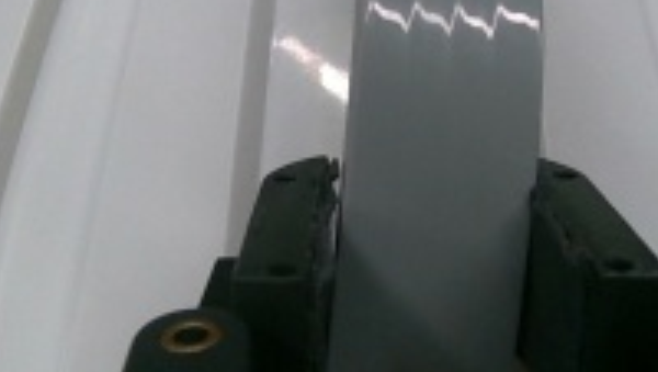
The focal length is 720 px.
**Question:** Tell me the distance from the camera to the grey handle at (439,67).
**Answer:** about 93 mm

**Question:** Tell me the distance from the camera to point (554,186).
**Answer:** about 94 mm

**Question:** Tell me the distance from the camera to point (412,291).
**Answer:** about 93 mm

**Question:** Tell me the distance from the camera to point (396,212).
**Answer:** about 92 mm

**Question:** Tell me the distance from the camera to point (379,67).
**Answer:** about 92 mm

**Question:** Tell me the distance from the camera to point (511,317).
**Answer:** about 94 mm

